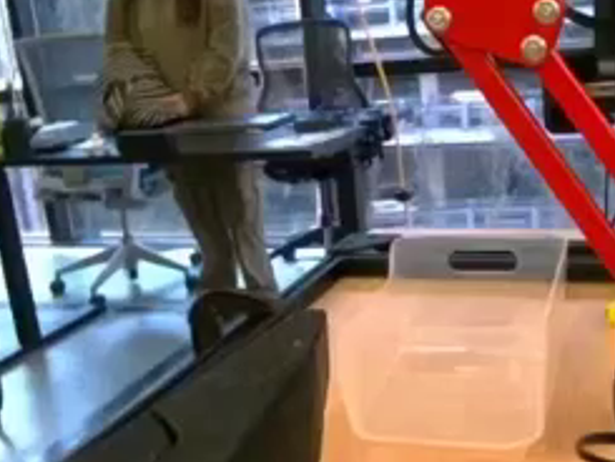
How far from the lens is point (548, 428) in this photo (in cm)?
50.4

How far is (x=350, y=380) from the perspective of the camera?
50.4cm

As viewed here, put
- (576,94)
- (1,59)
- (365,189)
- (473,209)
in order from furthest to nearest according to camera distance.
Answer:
(1,59) → (473,209) → (365,189) → (576,94)

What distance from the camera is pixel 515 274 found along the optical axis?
639 mm

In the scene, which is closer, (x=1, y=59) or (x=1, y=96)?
(x=1, y=96)

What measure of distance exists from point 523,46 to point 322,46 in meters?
3.170

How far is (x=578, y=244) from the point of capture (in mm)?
783

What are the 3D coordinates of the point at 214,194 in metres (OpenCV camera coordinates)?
(-0.277, -0.113, 2.543)

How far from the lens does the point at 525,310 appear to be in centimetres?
62.8

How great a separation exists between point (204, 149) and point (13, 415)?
3.596 feet

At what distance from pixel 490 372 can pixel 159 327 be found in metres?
2.801

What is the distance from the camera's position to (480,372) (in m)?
0.473

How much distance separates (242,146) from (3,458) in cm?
108.7

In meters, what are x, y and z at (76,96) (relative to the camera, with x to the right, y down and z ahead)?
(-0.947, -0.560, 3.472)

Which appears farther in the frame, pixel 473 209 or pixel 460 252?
pixel 473 209

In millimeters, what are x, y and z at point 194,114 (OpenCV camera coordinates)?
(-327, -347, 2450)

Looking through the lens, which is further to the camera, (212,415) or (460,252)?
(460,252)

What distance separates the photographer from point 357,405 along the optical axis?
51.1cm

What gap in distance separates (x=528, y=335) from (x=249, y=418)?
42.0cm

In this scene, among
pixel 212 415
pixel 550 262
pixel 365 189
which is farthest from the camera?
pixel 365 189

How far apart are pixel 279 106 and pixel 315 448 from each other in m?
3.478

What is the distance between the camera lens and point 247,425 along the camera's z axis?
7.3cm

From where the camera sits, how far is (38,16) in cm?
382.8
